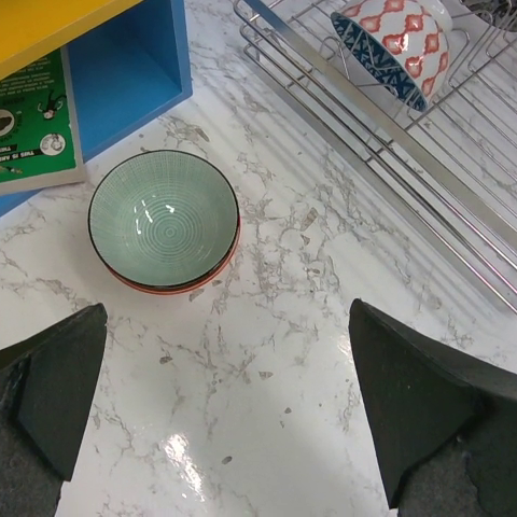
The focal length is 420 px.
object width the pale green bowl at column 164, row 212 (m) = 0.112
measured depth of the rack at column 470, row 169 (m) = 0.420
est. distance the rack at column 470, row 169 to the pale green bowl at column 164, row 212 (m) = 0.306
